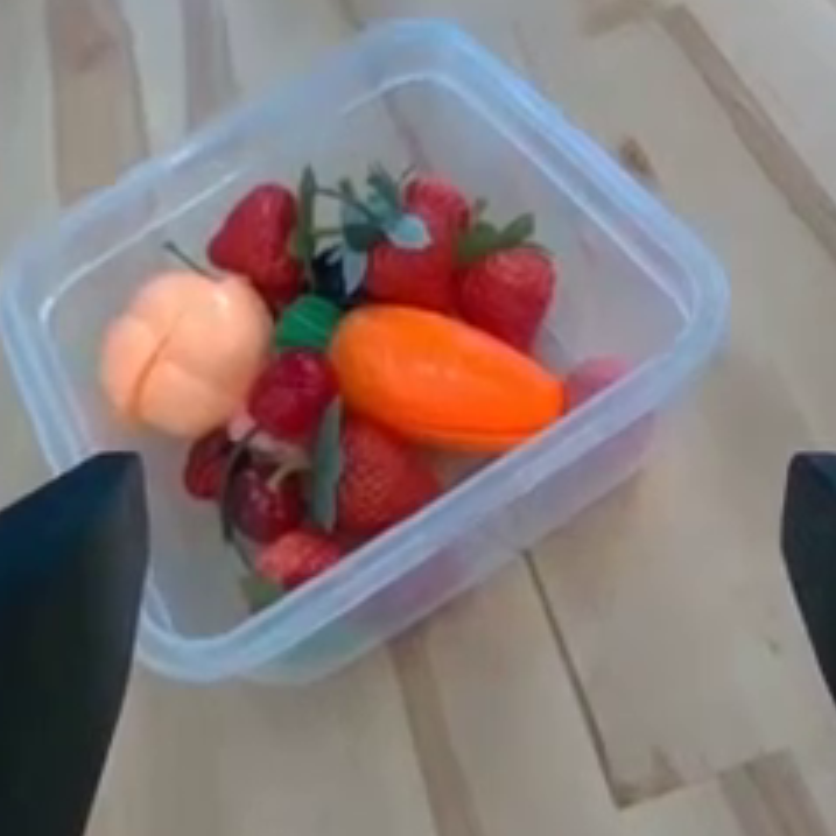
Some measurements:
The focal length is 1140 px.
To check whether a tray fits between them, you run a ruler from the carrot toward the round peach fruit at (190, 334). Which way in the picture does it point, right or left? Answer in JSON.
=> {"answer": "left"}
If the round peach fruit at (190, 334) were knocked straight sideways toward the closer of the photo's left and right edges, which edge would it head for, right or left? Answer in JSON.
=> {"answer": "left"}
